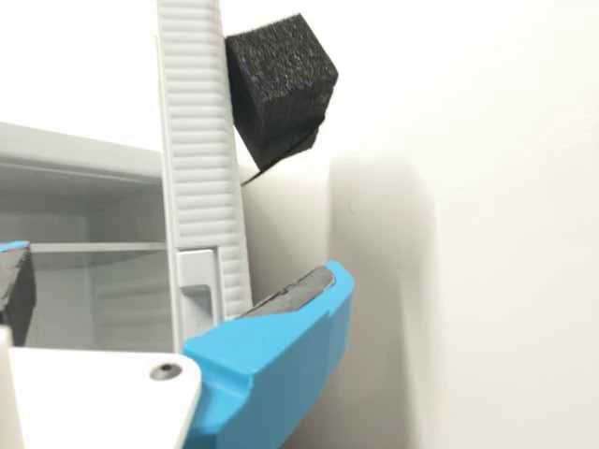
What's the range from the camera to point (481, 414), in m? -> 0.161 meters or so.
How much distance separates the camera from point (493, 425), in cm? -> It's roughly 15.8 centimeters from the lens.
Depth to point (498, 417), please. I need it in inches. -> 6.2 inches from the camera.
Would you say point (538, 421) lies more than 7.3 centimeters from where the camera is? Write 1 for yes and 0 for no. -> 1
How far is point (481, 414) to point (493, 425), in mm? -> Close to 5 millimeters.
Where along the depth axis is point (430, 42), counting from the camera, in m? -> About 0.181 meters.
